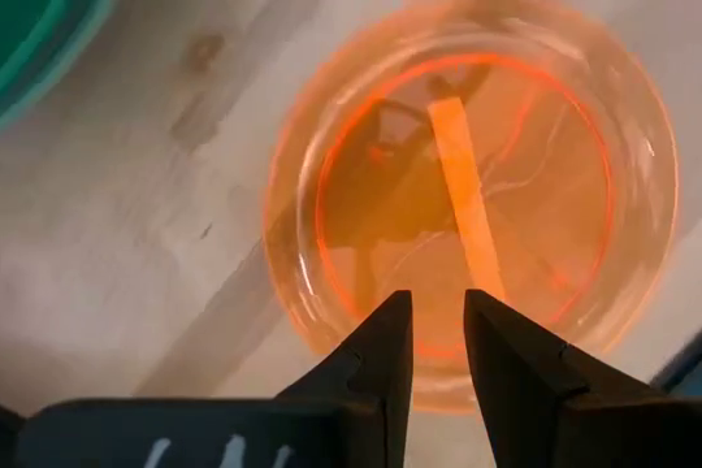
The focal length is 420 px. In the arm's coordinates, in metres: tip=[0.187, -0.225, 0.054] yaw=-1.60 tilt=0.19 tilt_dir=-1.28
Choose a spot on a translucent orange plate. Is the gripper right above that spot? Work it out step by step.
Translucent orange plate: pixel (562, 122)
Spot straight below the gripper: (395, 243)
Offset right in the image ≈ 0.067 m
Offset up in the image ≈ 0.046 m
Image right, in the arm's axes = (cos(yaw), sin(yaw)) = (cos(-1.60), sin(-1.60)) = (-0.029, -1.000)
Image up, in the arm's axes = (-sin(yaw), cos(yaw)) = (1.000, -0.029)
Move = offset right · image right + offset up · image up = 0.067 · (-0.029, -1.000) + 0.046 · (1.000, -0.029) = (0.044, -0.068) m
Target = tip + move = (0.187, -0.225) + (0.044, -0.068) = (0.231, -0.293) m
Distance to move = √(0.044² + (-0.068)²) = 0.081 m
Lined up (within 0.02 m)? 0.081 ≥ 0.02, so no
